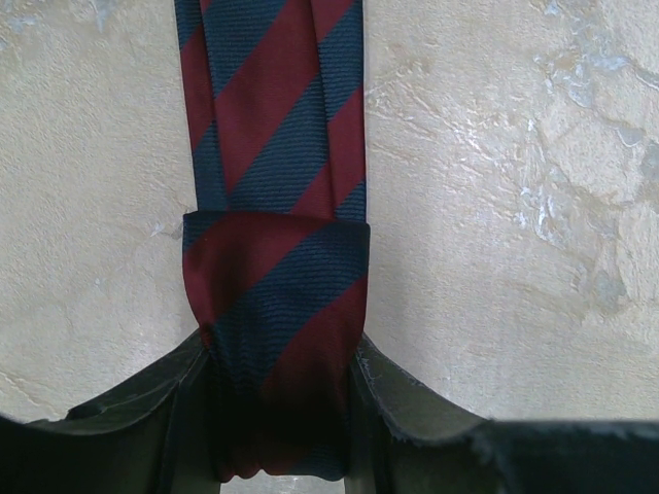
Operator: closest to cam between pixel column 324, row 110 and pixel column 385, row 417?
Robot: pixel column 385, row 417
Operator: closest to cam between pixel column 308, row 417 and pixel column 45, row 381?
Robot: pixel column 308, row 417
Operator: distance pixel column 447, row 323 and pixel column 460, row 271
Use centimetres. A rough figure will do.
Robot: 2cm
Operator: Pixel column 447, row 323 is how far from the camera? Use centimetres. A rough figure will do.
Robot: 16cm
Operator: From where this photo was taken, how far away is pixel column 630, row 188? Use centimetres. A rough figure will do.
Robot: 16cm
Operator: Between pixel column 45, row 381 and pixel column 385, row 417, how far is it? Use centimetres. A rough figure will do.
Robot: 14cm
